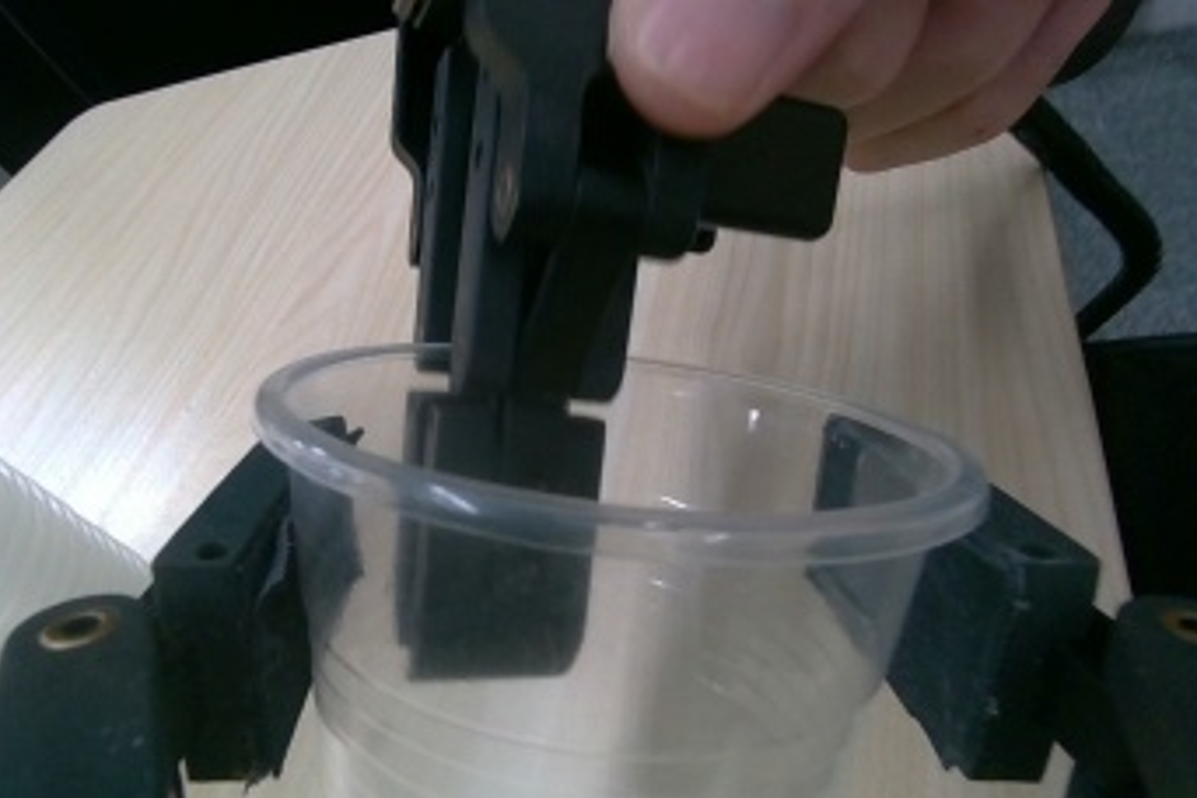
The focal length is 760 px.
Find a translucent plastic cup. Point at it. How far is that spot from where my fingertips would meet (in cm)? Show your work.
Where the fingertips would meet: pixel (572, 470), depth ≈ 11.4 cm
Translucent plastic cup: pixel (736, 558), depth ≈ 5.9 cm
Ahead = object depth - fingertip depth = 5.9 - 11.4 = -5.5 cm
Right of the fingertips ≈ 0.8 cm
Down from the fingertips ≈ 0.3 cm
Distance = √(ahead² + right² + down²) = √((-5.5)² + 0.8² + 0.3²) = 5.6 cm
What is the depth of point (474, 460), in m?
0.085
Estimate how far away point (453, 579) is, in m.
0.062
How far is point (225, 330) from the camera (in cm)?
31.3
